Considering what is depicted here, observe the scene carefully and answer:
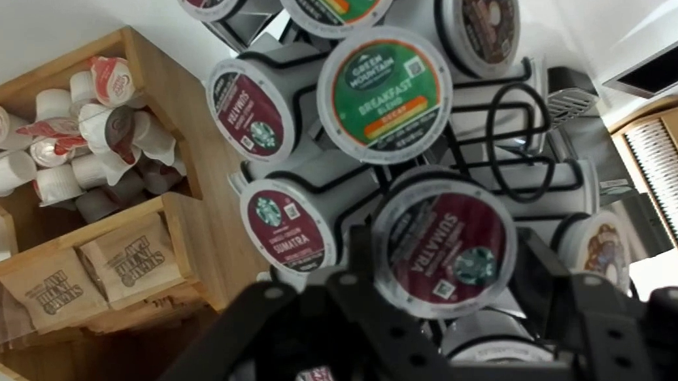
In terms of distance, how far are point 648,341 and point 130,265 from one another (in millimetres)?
302

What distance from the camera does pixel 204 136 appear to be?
0.398 meters

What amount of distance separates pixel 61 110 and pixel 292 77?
260mm

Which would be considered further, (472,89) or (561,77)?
(561,77)

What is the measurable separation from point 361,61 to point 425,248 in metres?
0.069

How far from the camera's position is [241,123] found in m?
0.209

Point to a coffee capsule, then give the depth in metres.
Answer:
(440,255), 0.151 metres

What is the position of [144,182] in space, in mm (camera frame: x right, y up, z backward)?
(-187, 7, -466)

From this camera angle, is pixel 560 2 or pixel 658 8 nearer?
pixel 560 2

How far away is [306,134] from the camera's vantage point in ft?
0.659

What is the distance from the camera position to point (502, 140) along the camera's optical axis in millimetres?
218

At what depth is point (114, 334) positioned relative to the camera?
417mm

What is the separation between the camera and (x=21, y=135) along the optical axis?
38.0 cm

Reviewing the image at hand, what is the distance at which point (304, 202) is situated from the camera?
19.0 centimetres

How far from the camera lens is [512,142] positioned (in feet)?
0.713

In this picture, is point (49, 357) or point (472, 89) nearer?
point (472, 89)

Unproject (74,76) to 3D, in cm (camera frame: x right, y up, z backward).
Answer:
(-19.7, 8.5, -36.6)

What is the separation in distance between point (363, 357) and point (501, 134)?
0.494ft
